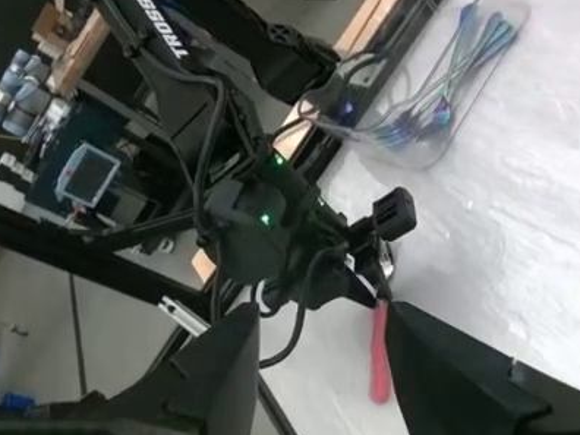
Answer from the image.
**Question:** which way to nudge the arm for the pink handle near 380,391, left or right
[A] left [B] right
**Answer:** B

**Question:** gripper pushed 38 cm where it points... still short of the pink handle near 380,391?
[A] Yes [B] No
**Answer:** B

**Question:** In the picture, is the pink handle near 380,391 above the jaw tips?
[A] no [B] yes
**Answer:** A

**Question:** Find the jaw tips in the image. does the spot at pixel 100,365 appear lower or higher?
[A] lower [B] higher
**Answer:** A

